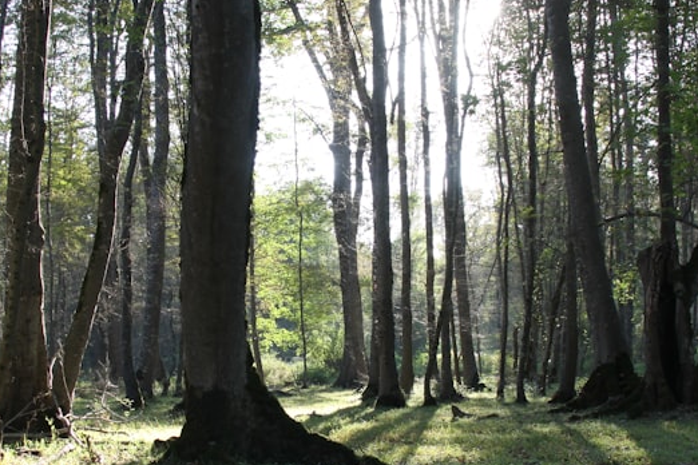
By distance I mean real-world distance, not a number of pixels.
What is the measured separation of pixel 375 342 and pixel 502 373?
3.50 meters

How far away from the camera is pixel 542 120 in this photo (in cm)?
2615

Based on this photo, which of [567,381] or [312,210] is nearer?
[567,381]

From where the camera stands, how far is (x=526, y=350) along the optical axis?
1801cm

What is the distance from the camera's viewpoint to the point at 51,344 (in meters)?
27.4

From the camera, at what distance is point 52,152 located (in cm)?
2723

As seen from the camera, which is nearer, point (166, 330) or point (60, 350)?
point (60, 350)

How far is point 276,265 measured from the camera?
34217 mm

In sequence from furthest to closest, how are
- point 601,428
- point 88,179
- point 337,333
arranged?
point 337,333 → point 88,179 → point 601,428

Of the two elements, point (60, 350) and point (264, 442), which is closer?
point (264, 442)

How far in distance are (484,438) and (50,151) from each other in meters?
18.2

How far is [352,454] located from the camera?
768cm

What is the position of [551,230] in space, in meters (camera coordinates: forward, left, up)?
(28.28, -7.74, 0.01)

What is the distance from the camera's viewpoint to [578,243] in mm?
13657

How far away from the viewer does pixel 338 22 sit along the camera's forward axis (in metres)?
19.4

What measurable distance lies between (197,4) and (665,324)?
868 centimetres

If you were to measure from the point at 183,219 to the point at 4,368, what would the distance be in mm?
2568

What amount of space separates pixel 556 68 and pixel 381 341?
6.85 meters

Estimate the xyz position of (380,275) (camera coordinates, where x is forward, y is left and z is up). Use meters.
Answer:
(16.71, -0.71, -1.02)

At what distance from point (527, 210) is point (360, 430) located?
23.1 feet

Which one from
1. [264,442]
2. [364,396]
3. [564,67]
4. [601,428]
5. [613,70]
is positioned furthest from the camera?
[613,70]

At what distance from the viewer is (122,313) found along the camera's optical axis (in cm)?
2212

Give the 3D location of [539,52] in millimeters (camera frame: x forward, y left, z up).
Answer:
(18711, -4693, 4374)
